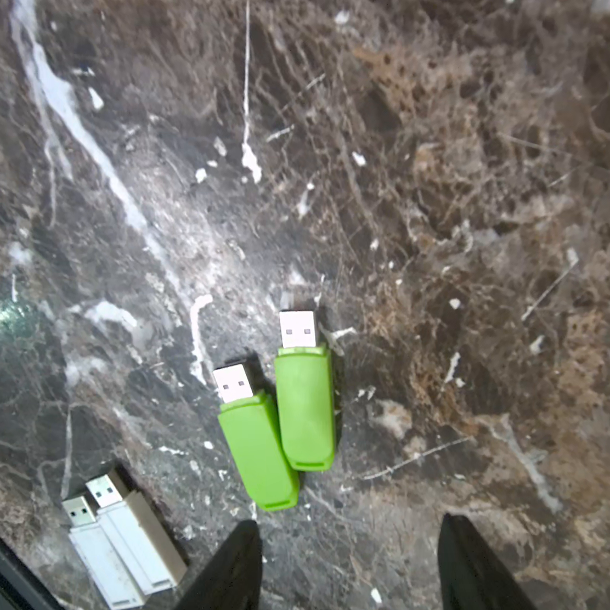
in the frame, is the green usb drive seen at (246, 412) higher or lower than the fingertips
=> higher
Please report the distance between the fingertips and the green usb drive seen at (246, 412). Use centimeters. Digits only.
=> 5.6
